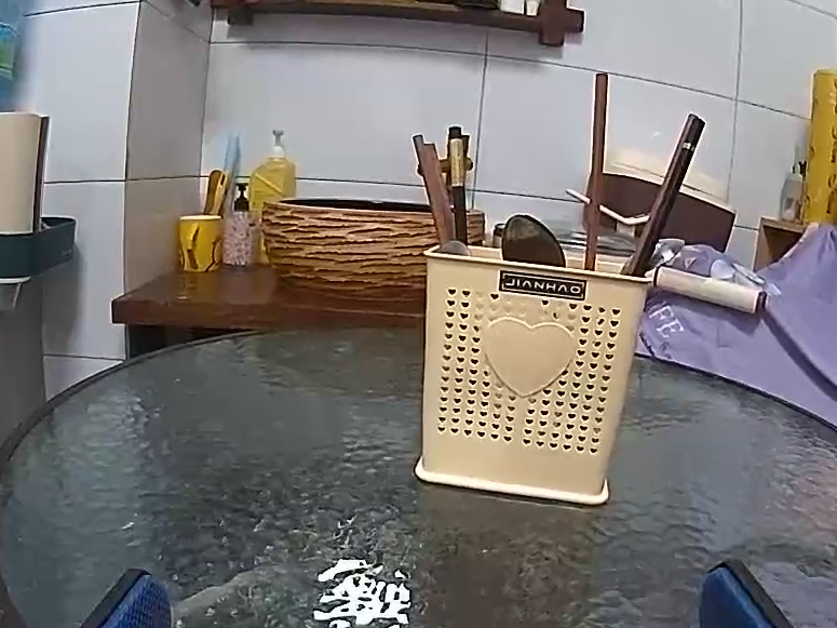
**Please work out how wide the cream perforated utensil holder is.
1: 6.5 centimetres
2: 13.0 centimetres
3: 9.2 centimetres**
2: 13.0 centimetres

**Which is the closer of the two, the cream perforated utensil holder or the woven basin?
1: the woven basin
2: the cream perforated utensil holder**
2: the cream perforated utensil holder

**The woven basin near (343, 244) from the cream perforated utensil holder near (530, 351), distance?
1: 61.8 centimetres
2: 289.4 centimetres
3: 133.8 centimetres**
1: 61.8 centimetres

